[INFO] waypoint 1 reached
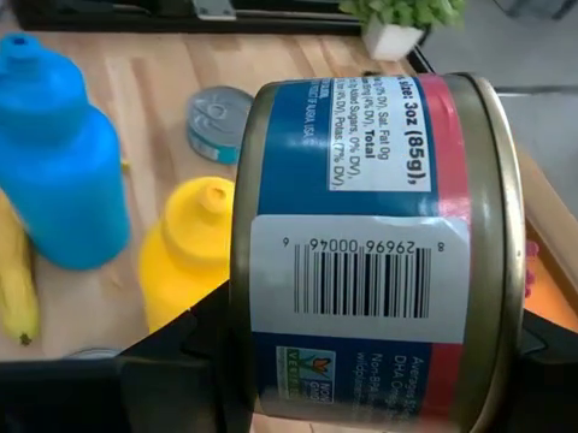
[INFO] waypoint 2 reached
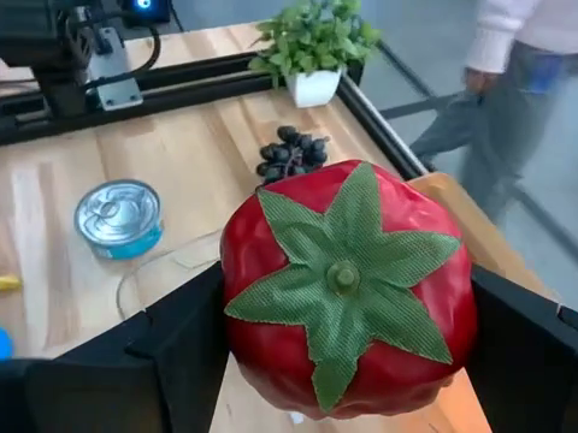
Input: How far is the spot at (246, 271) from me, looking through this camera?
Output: 8.2 centimeters
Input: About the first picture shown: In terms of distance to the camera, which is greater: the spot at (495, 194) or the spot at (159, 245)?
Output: the spot at (159, 245)
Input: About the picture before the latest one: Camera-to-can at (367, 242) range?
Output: 5.8 centimeters
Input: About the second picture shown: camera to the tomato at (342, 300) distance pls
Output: 7.7 centimeters
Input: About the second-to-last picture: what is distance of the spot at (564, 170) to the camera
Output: 202.7 centimeters
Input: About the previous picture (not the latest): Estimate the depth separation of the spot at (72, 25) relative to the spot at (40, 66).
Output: 26.6 centimeters
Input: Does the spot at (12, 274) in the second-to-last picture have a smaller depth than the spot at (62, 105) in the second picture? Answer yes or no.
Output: yes
